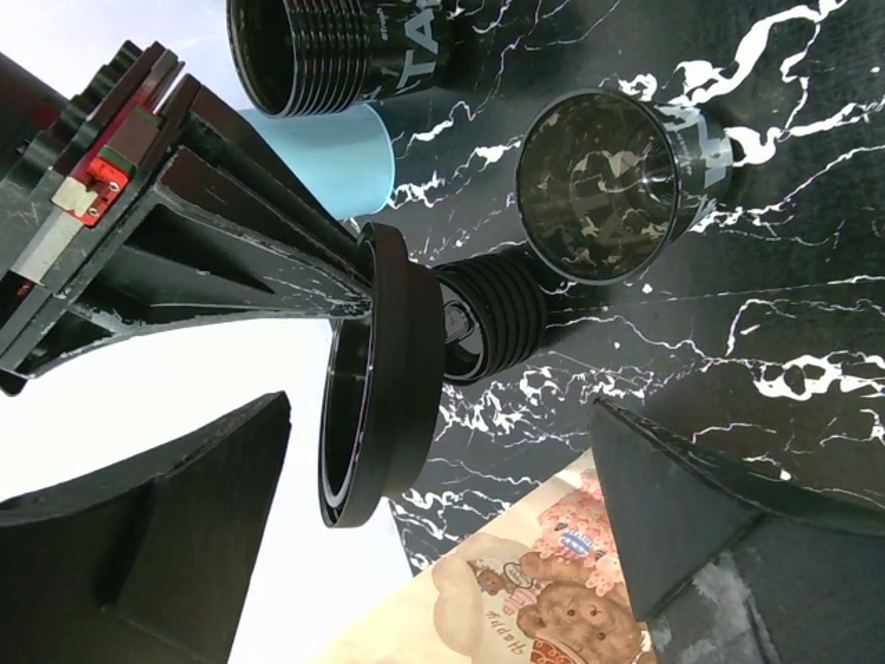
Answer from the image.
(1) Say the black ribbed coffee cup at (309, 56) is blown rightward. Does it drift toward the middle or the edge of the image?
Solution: The middle.
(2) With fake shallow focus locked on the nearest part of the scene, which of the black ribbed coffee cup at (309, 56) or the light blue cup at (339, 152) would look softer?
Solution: The light blue cup.
